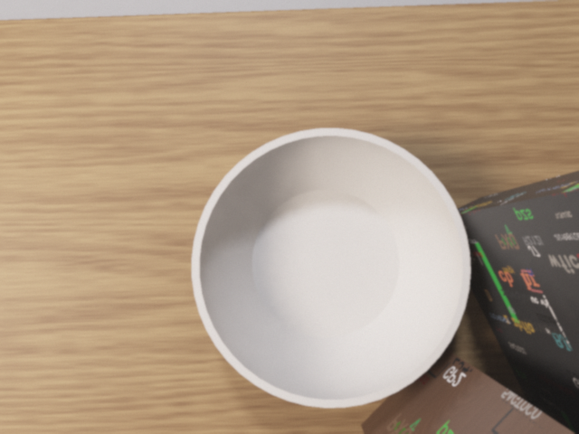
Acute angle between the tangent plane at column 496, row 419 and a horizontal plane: 90 deg
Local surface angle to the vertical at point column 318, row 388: 21 deg
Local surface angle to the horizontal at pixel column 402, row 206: 50 deg
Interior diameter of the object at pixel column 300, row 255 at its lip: 5.2 inches
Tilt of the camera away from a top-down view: 4 deg
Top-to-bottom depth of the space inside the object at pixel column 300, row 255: 1.5 inches
